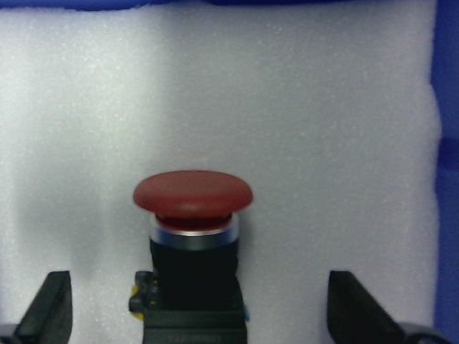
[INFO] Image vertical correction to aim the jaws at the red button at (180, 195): up
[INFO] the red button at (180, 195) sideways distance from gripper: left 9 mm
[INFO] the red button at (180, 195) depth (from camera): 128 mm
